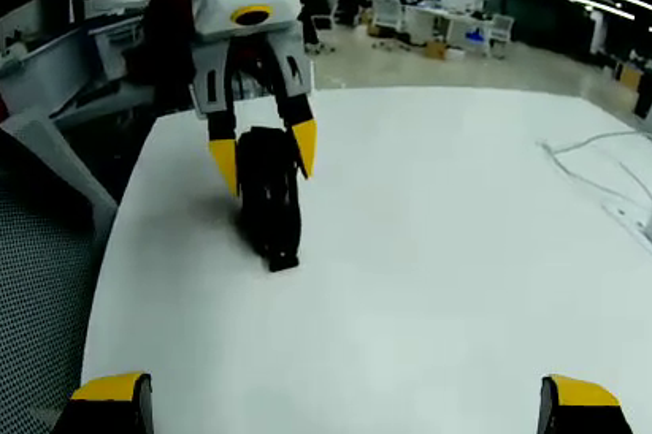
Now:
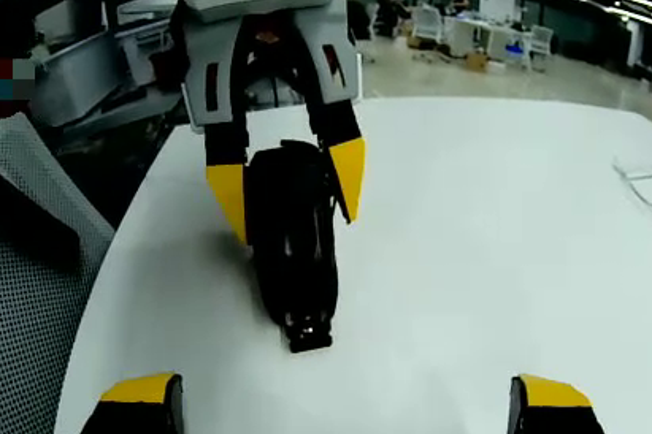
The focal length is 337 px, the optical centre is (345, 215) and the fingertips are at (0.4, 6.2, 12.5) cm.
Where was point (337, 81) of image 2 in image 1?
[296, 81]
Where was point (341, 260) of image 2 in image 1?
[303, 206]
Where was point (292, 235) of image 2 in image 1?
[270, 184]
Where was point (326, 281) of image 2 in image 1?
[293, 218]
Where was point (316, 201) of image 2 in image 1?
[286, 166]
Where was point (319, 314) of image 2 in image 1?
[289, 244]
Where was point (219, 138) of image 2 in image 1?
[217, 121]
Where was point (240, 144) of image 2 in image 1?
[230, 126]
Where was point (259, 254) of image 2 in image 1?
[247, 202]
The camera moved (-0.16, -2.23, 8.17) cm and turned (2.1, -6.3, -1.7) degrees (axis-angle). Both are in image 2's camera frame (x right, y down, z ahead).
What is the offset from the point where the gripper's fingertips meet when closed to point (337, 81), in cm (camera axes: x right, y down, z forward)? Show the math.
Same point in image 1: (296, 81)
Lens distortion: too large to triangulate
Estimated depth ≈ 17.4 cm
Right of the camera ≈ -0.4 cm
Down from the camera ≈ -7.3 cm
From the fingertips = (right, down, depth) - fingertips = (-0.4, -7.3, 17.4) - (0.4, 6.2, 12.5) = (-0.8, -13.5, 4.9) cm
If I closed now, would that point be between the fingertips? no
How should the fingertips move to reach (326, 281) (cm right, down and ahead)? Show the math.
Same point in image 1: (293, 218)
Lens distortion: small
With the camera's turn undone = (293, 218) rotated by (-2.1, 6.3, 1.7) degrees = (330, 229)
Shift in y = 229 - 281 = -52 px
Pixels from centre = 229 - 215 = 14 px
Depth = (focal length · move down - pixels from centre · move ahead) / shift = (337 · (-2.23) - 14 · 8.17) / (-52) = (-751.51 - 114.38) / (-52) = -865.89 / (-52) = 16.7 cm
Right of the camera = (x - centre x) · depth / focal length = (326 - 345) · 16.7 / 337 = -0.9 cm
Down from the camera = (y - centre y) · depth / focal length = (281 - 215) · 16.7 / 337 = 3.3 cm
From the fingertips = (right, down, depth) - fingertips = (-0.9, 3.3, 16.7) - (0.4, 6.2, 12.5) = (-1.3, -2.9, 4.2) cm
If I closed now, would that point be between the fingertips? no
